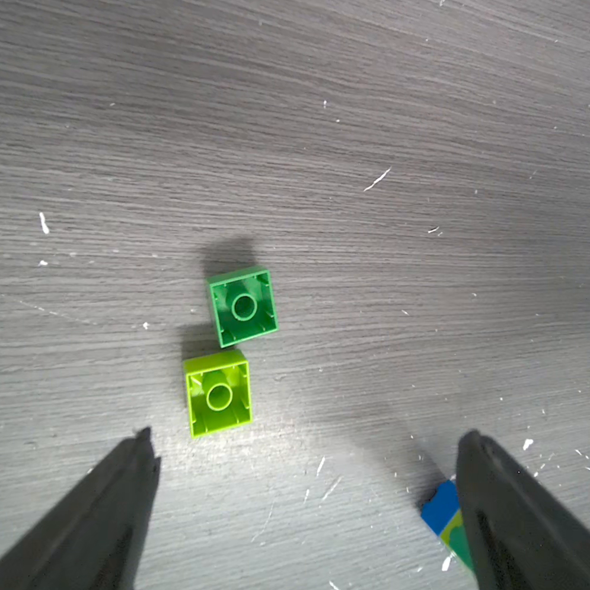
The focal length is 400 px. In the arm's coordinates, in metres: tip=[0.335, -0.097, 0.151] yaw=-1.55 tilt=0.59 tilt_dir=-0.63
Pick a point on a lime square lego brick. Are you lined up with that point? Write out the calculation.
Lime square lego brick: pixel (219, 396)
Where the gripper would land: (205, 332)
Error right in the picture ≈ 0.004 m
Error up in the picture ≈ -0.029 m
Picture right, in the arm's axes = (cos(yaw), sin(yaw)) = (cos(-1.55), sin(-1.55)) = (0.021, -1.000)
Picture up, in the arm's axes = (-sin(yaw), cos(yaw)) = (1.000, 0.021)
Move = error right × picture right + error up × picture up = 0.004 × (0.021, -1.000) + (-0.029) × (1.000, 0.021) = (-0.029, -0.005) m
New position = tip + move = (0.335, -0.097) + (-0.029, -0.005) = (0.306, -0.102) m
Length of the move = √((-0.029)² + (-0.005)²) = 0.029 m
Lined up (within 0.02 m)? 0.029 ≥ 0.02, so no
